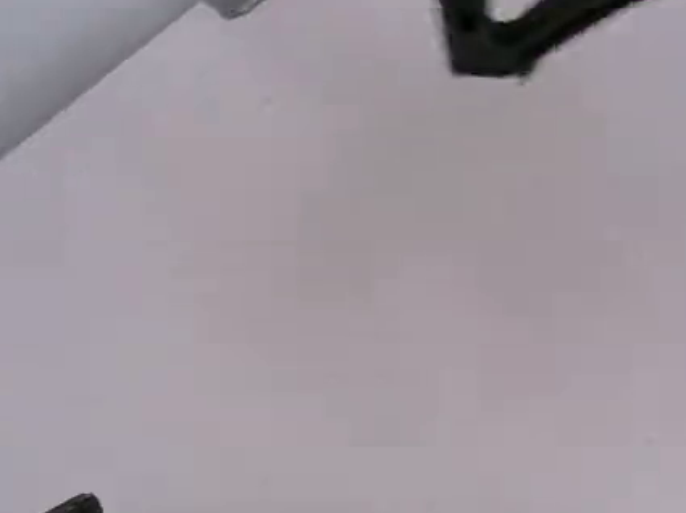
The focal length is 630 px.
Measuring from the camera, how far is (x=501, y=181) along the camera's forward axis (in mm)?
267

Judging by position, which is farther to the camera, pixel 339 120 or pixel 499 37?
pixel 339 120

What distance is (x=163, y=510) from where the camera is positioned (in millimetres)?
240

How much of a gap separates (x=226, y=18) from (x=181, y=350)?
191 mm

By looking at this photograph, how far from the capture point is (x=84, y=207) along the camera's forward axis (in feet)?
1.051

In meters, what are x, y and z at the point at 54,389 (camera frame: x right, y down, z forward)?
(-0.121, 0.057, 0.277)

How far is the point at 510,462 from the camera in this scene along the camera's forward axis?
0.703 feet

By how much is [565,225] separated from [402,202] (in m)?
0.070

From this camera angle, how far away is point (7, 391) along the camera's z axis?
0.926 feet

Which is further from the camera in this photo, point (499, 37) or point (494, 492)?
point (494, 492)

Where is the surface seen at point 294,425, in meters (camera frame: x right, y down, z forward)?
(-0.018, 0.065, 0.241)

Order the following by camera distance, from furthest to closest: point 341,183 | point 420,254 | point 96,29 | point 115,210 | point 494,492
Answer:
1. point 96,29
2. point 115,210
3. point 341,183
4. point 420,254
5. point 494,492

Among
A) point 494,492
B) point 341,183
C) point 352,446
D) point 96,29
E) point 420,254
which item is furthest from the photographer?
point 96,29

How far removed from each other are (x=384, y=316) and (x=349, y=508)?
0.075 metres

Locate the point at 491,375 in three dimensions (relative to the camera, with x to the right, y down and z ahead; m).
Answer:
(0.056, 0.044, 0.230)

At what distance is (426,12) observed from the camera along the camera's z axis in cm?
32.4

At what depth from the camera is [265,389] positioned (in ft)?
0.825

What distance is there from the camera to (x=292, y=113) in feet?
1.032

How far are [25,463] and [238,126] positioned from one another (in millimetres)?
176

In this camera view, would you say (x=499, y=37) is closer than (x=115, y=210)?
Yes

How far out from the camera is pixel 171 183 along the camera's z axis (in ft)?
1.029

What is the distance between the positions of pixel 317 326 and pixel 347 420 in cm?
4.1

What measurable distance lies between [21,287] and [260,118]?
0.447 feet
